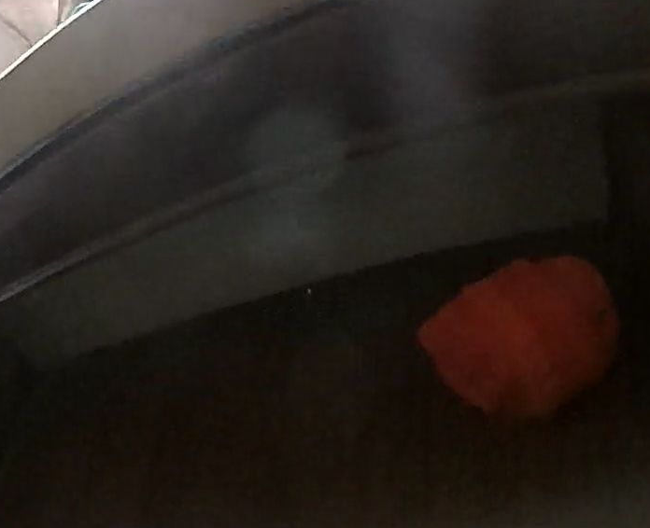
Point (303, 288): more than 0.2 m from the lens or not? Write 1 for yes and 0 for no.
1
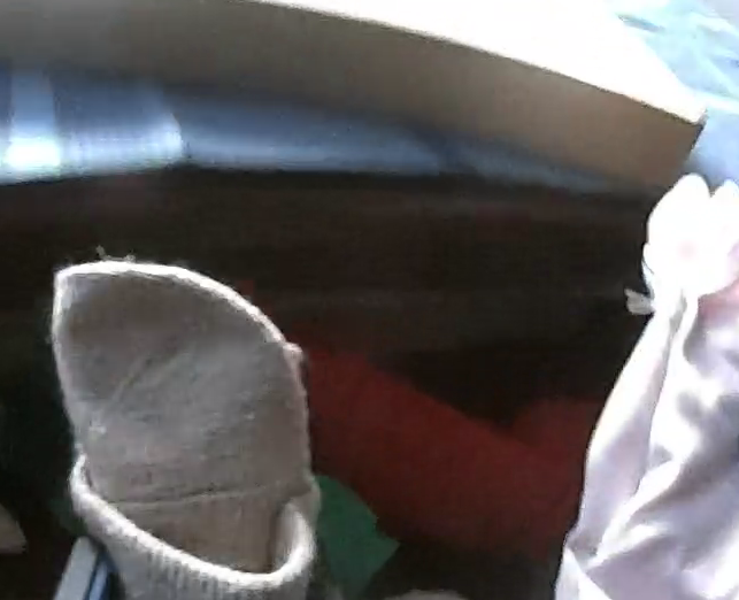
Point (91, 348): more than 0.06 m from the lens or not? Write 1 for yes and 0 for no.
1
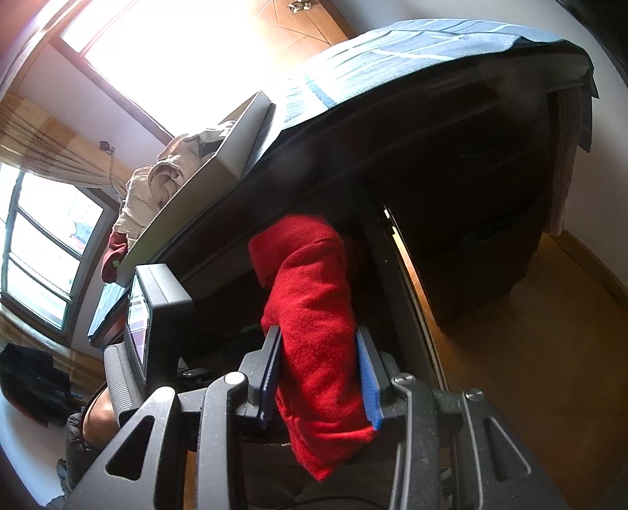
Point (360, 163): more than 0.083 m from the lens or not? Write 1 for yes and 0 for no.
1
